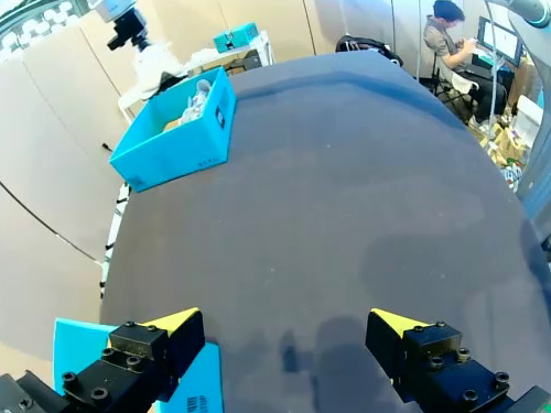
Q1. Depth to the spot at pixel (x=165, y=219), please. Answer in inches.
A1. 19.7

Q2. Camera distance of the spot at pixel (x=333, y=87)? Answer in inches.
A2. 26.5

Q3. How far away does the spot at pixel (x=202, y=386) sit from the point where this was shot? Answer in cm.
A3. 22.7

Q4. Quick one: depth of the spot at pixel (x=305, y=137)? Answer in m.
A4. 0.542

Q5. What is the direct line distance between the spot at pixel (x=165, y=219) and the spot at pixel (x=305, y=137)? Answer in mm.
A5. 382

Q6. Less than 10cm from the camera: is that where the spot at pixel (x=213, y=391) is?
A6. No.

